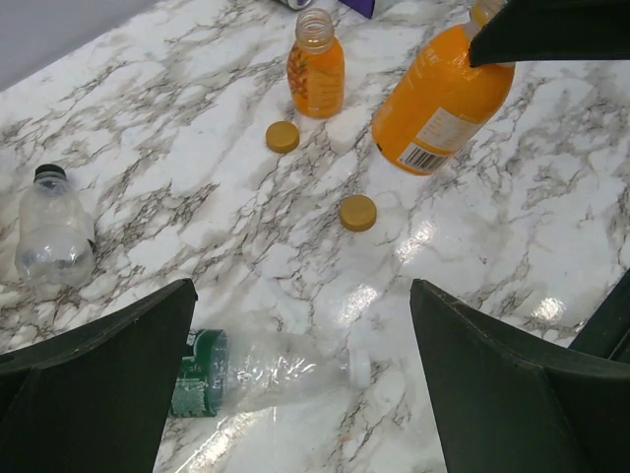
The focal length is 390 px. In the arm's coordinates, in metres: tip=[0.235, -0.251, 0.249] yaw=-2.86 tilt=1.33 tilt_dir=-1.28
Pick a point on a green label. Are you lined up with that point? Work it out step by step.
Green label: pixel (201, 374)
Where the gripper would land if lowered straight down: (317, 371)
Error right in the image ≈ -0.091 m
Error up in the image ≈ -0.009 m
Image right, in the arm's axes = (cos(yaw), sin(yaw)) = (cos(-2.86), sin(-2.86)) = (-0.961, -0.278)
Image up, in the arm's axes = (-sin(yaw), cos(yaw)) = (0.278, -0.961)
Move = error right · image right + error up · image up = -0.091 · (-0.961, -0.278) + (-0.009) · (0.278, -0.961) = (0.085, 0.034) m
New position = tip + move = (0.235, -0.251) + (0.085, 0.034) = (0.320, -0.217) m
Distance to move = √(0.085² + 0.034²) = 0.092 m
Lined up (within 0.02 m)? 0.092 ≥ 0.02, so no
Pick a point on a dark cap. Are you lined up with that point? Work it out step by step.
Dark cap: pixel (49, 168)
Where the gripper would land if lowered straight down: (317, 371)
Error right in the image ≈ -0.297 m
Error up in the image ≈ 0.212 m
Image right, in the arm's axes = (cos(yaw), sin(yaw)) = (cos(-2.86), sin(-2.86)) = (-0.961, -0.278)
Image up, in the arm's axes = (-sin(yaw), cos(yaw)) = (0.278, -0.961)
Move = error right · image right + error up · image up = -0.297 · (-0.961, -0.278) + 0.212 · (0.278, -0.961) = (0.344, -0.121) m
New position = tip + move = (0.235, -0.251) + (0.344, -0.121) = (0.579, -0.372) m
Distance to move = √(0.344² + (-0.121)²) = 0.365 m
Lined up (within 0.02 m)? 0.365 ≥ 0.02, so no
